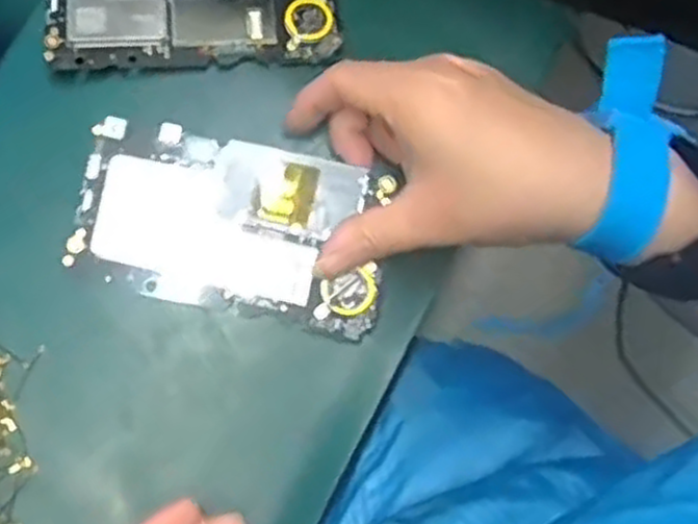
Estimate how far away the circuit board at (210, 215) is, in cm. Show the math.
Edge pixels: (76, 211), (381, 278)
Physical size ≈ 12.4 cm
Size in pixels = √((381 - 76)² + (278 - 211)²) = 312 px
Focal length ≈ 830 px
Depth = focal length · physical size / size in pixels = 830 · 12.4 / 312 = 33.0 cm
